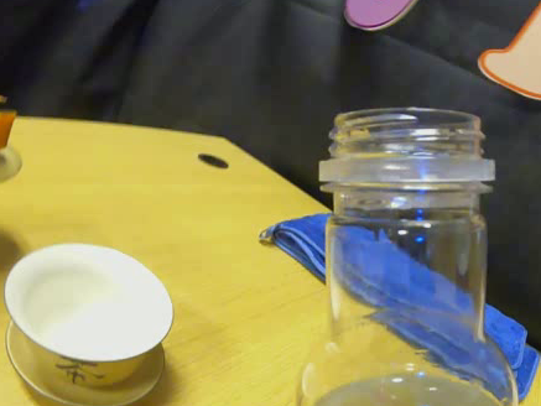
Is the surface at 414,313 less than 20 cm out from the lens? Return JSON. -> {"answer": true}
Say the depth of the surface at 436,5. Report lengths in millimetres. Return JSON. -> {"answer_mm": 560}
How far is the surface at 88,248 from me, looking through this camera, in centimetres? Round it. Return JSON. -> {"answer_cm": 24}
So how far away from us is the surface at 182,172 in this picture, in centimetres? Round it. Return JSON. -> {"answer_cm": 66}
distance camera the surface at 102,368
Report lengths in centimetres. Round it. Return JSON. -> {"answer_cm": 17}
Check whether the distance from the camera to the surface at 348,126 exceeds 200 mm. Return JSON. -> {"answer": false}
